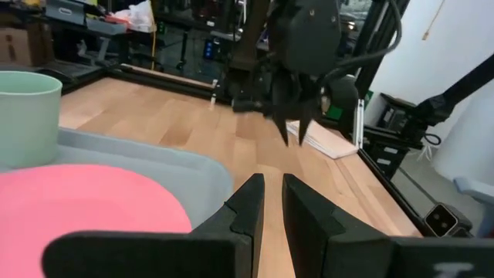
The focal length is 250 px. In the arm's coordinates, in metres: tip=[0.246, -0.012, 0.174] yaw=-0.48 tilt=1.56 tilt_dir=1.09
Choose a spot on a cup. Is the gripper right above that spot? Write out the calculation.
Cup: at (28, 116)
Where the gripper would land: below the picture
Error right in the picture ≈ -0.262 m
Error up in the picture ≈ 0.189 m
Picture right, in the arm's axes = (cos(yaw), sin(yaw)) = (cos(-0.48), sin(-0.48)) = (0.887, -0.462)
Picture up, in the arm's axes = (-sin(yaw), cos(yaw)) = (0.462, 0.887)
Move = error right × picture right + error up × picture up = -0.262 × (0.887, -0.462) + 0.189 × (0.462, 0.887) = (-0.145, 0.289) m
New position = tip + move = (0.246, -0.012) + (-0.145, 0.289) = (0.101, 0.277) m
Distance to move = √((-0.145)² + 0.289²) = 0.323 m
Lined up (within 0.02 m)? 0.323 ≥ 0.02, so no
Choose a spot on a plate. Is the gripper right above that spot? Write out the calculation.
Plate: at (85, 196)
Where the gripper would land: below the picture
Error right in the picture ≈ -0.177 m
Error up in the picture ≈ 0.165 m
Picture right, in the arm's axes = (cos(yaw), sin(yaw)) = (cos(-0.48), sin(-0.48)) = (0.887, -0.462)
Picture up, in the arm's axes = (-sin(yaw), cos(yaw)) = (0.462, 0.887)
Move = error right × picture right + error up × picture up = -0.177 × (0.887, -0.462) + 0.165 × (0.462, 0.887) = (-0.081, 0.228) m
New position = tip + move = (0.246, -0.012) + (-0.081, 0.228) = (0.165, 0.216) m
Distance to move = √((-0.081)² + 0.228²) = 0.242 m
Lined up (within 0.02 m)? 0.242 ≥ 0.02, so no
